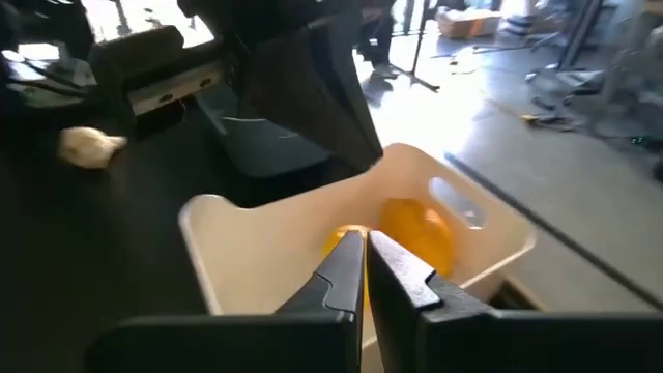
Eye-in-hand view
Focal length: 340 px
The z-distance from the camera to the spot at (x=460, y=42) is 405.0 centimeters.
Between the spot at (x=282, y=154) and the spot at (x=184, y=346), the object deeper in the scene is the spot at (x=282, y=154).
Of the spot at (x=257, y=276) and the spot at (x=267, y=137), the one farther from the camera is the spot at (x=267, y=137).
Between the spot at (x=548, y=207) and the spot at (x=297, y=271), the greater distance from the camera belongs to the spot at (x=548, y=207).
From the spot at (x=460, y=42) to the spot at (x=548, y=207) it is 298.3 centimeters.
